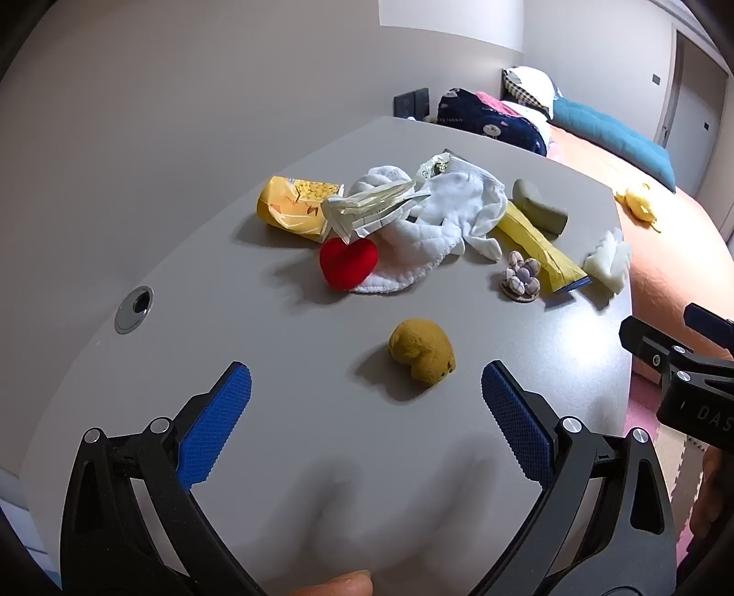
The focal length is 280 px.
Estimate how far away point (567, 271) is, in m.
0.212
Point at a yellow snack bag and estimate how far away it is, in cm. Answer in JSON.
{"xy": [293, 208], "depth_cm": 28.9}
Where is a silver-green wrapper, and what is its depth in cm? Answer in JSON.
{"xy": [433, 165], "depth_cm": 31.4}
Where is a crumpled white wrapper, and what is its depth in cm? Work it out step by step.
Position in the image: (371, 208)
Edges: (330, 226), (414, 180)
Span in the image = √((414 − 330)² + (226 − 180)²) = 96 px
Real span ≈ 7.9 cm
Depth = focal length × real span ÷ span in the image = 280 × 7.9 ÷ 96 = 23.0 cm
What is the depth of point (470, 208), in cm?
27.5
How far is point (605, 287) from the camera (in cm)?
22.3
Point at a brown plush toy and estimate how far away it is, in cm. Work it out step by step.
Position in the image: (421, 350)
Edges: (398, 324), (447, 374)
Span in the image = √((447 − 398)² + (374 − 324)²) = 70 px
Real span ≈ 4.5 cm
Depth = focal length × real span ÷ span in the image = 280 × 4.5 ÷ 70 = 18.0 cm
